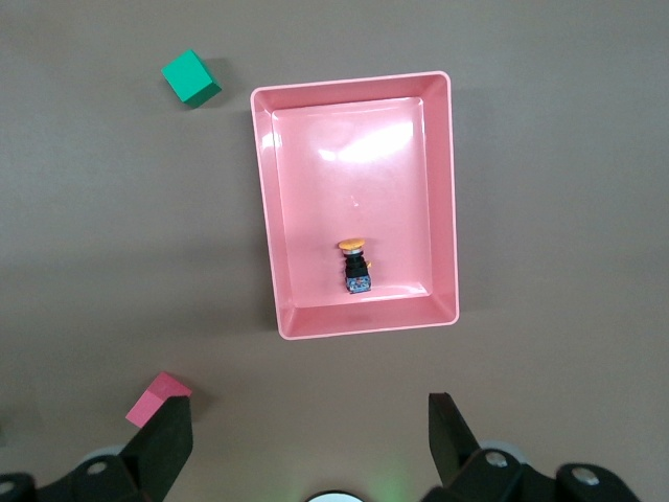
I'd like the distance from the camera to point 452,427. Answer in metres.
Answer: 0.12 m
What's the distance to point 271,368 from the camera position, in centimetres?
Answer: 65 cm
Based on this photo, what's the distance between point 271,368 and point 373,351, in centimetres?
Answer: 17 cm
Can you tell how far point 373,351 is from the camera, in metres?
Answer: 0.64 m
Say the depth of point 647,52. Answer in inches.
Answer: 22 in
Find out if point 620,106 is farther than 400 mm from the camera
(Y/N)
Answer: Y
